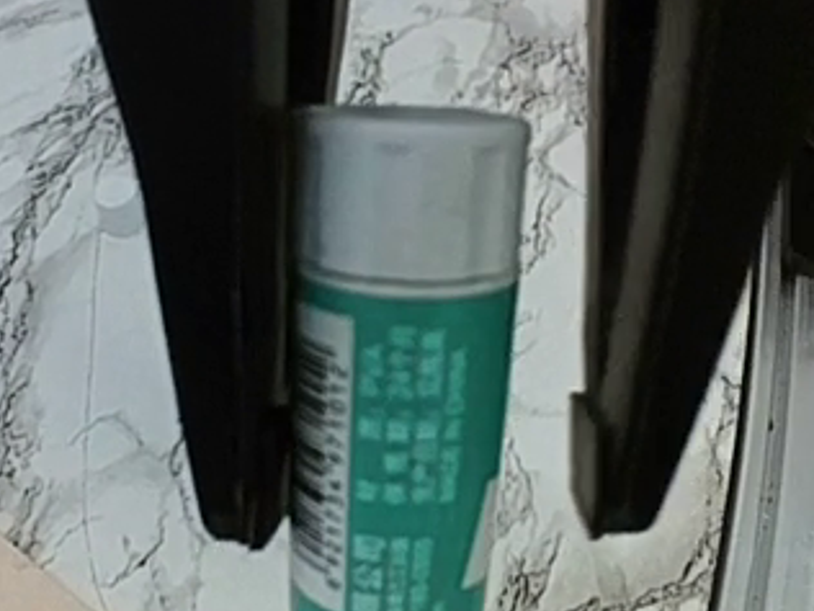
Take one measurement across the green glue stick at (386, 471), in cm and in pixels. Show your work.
Real size ≈ 1.7 cm
Opposite edges: (293, 469), (497, 475)
Size in pixels = √((497 − 293)² + (475 − 469)²) = 204 px
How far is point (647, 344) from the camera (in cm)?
6.6
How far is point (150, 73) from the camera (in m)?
0.060
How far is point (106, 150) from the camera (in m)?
0.415
